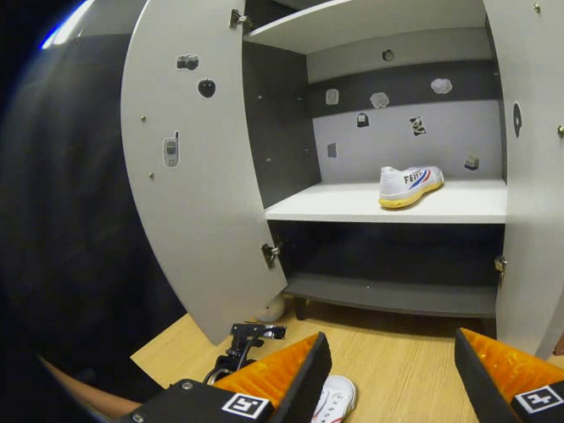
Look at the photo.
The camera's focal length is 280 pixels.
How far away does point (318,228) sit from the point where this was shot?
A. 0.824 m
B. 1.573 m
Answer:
A
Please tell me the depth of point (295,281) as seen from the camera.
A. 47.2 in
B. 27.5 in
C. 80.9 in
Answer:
B
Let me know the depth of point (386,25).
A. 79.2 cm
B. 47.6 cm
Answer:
B
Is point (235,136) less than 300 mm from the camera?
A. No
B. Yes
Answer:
A
